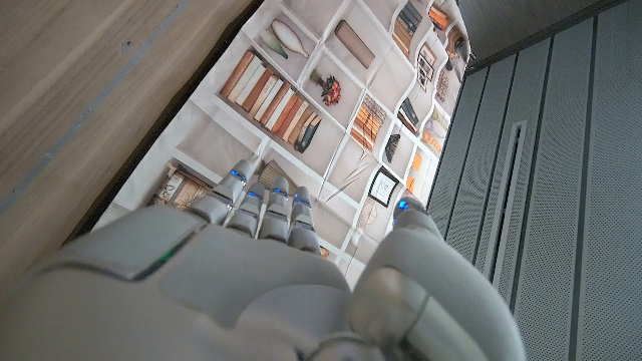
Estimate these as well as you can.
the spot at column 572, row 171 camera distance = 113.1 centimeters.
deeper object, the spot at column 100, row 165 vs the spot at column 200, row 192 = The spot at column 200, row 192.
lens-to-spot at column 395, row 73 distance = 83.1 centimeters.
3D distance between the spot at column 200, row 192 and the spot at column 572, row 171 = 168.8 centimeters.
